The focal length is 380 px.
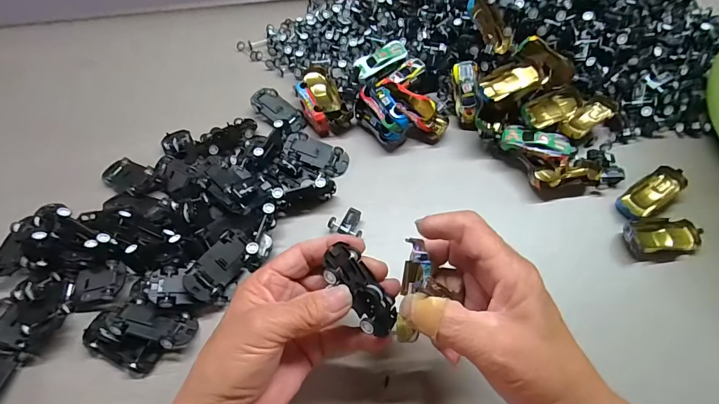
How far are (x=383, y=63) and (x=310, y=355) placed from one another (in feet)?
1.016

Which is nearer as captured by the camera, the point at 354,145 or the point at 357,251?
the point at 357,251

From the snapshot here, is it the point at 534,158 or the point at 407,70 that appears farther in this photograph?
the point at 407,70

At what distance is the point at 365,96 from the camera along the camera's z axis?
387 mm

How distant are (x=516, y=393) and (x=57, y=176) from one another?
2.085ft

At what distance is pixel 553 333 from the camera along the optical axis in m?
0.193

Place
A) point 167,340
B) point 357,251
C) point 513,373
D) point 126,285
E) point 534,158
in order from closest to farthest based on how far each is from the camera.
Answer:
point 513,373 < point 357,251 < point 167,340 < point 126,285 < point 534,158

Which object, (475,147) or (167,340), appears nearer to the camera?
(167,340)

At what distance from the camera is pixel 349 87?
1.402 ft

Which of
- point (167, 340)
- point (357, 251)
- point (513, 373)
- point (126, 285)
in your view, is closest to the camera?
point (513, 373)

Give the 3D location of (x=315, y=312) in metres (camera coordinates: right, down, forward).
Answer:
(-0.026, 0.065, 0.221)

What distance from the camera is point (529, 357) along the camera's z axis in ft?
0.605

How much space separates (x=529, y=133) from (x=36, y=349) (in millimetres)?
452

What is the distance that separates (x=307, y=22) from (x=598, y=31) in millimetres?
322

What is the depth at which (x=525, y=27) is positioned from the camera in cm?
39.6

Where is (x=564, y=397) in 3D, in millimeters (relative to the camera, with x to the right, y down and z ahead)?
(99, 95, 183)

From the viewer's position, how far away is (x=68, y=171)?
1.812ft

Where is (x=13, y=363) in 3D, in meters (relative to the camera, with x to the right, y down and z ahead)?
(-0.259, 0.121, 0.284)

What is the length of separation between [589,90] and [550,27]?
0.079 m

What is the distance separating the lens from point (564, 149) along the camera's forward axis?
360mm

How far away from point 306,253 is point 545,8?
36.2 cm

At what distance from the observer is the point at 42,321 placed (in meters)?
0.286

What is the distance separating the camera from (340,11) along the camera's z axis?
457 millimetres
